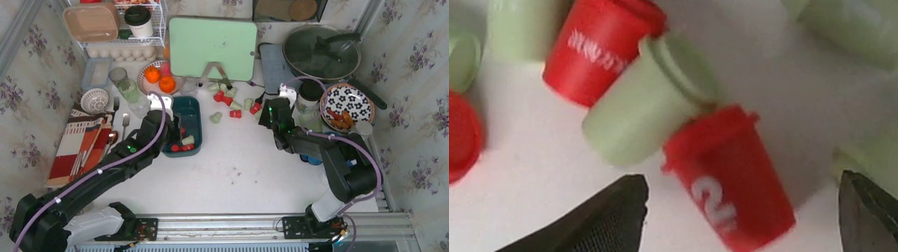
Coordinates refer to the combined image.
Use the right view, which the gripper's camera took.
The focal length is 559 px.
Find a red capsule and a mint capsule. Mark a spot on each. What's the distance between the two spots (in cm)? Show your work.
Red capsule: at (727, 177), depth: about 17.1 cm
Mint capsule: at (646, 98), depth: about 17.9 cm
Gap in the image plane: about 3.6 cm
Depth gap = 17.9 - 17.1 = 0.8 cm
Straight-line distance = sqrt(gap in the image plane^2 + depth gap^2) = sqrt(3.6^2 + 0.8^2) = 3.7 cm
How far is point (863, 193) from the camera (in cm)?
12.4
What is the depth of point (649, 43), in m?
0.180
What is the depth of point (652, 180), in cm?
20.4
